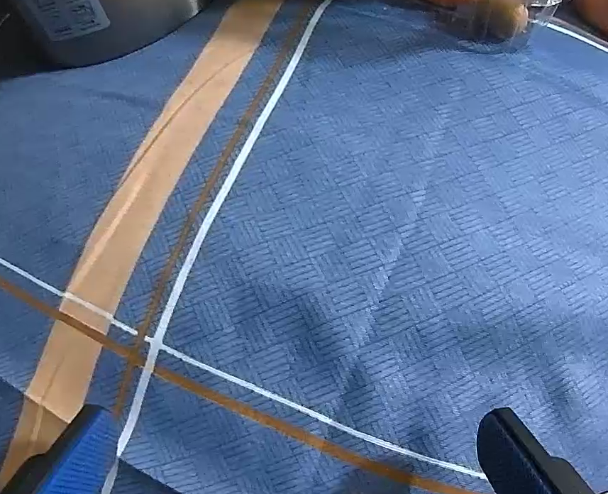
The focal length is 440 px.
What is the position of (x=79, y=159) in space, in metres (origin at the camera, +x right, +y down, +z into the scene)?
(-0.099, -0.040, 0.172)

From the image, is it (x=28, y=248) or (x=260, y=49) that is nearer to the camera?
(x=28, y=248)

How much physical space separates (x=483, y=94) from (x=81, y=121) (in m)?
0.18

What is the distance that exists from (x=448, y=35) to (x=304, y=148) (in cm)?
9.8

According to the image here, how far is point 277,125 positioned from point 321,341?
0.09 metres

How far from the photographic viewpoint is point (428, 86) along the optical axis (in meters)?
0.17

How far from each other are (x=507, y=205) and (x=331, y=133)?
0.07 metres

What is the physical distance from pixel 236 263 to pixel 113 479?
0.09 meters

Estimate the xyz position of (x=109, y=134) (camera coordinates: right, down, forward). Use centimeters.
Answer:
(-8.6, -5.1, 17.6)

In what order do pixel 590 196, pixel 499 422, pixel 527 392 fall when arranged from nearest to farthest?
pixel 499 422
pixel 527 392
pixel 590 196

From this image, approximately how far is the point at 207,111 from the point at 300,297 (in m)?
0.09

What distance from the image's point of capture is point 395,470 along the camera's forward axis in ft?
0.40

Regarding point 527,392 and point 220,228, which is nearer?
point 527,392

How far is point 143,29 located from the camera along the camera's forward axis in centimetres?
18.9

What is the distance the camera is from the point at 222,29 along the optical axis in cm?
19.6

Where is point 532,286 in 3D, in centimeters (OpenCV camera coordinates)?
(8.1, 1.3, 14.0)

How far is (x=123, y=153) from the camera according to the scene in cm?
17.1

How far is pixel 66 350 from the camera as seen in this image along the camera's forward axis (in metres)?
0.14

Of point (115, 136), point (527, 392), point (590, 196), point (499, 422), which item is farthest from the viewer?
point (115, 136)

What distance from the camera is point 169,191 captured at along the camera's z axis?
0.16m

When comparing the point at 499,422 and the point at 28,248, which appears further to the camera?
the point at 28,248

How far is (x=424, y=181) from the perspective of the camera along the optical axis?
15.7cm

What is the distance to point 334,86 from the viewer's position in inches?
6.93
